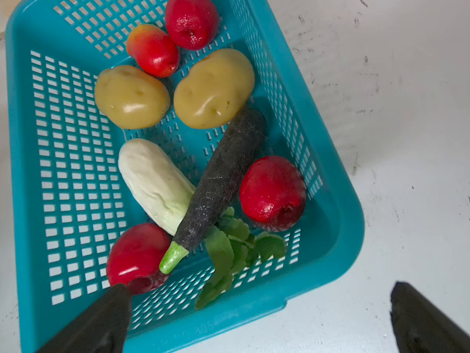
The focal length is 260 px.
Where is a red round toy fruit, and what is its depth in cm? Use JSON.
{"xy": [273, 188], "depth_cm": 21.5}
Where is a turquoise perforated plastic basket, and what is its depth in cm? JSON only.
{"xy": [71, 24], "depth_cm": 31.5}
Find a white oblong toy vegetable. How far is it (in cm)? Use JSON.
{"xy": [159, 185], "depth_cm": 25.5}
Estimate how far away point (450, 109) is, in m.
0.250
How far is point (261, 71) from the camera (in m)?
0.262
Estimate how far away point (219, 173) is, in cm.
23.5
